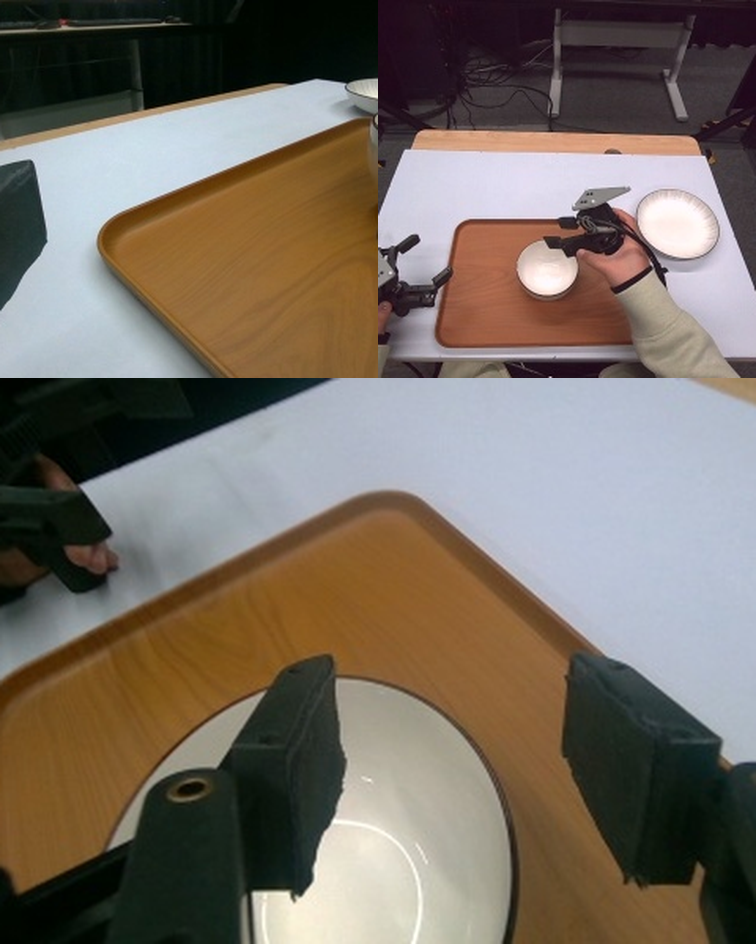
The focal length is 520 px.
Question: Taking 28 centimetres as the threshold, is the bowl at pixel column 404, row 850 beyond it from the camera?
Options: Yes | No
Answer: No

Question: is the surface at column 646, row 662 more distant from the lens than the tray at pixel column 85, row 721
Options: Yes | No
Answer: No

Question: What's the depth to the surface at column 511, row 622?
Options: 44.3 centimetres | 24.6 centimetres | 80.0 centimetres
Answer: 24.6 centimetres

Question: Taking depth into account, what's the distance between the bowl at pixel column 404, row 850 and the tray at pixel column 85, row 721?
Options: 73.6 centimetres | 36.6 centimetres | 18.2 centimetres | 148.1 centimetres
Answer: 18.2 centimetres

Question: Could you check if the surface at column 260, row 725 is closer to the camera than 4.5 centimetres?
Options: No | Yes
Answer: No

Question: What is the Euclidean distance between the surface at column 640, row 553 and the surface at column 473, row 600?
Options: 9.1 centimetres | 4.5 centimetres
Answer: 9.1 centimetres

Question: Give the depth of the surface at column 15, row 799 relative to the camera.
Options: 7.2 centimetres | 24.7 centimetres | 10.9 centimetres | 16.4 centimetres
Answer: 24.7 centimetres

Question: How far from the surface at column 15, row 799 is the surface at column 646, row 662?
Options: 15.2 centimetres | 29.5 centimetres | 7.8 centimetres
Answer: 29.5 centimetres

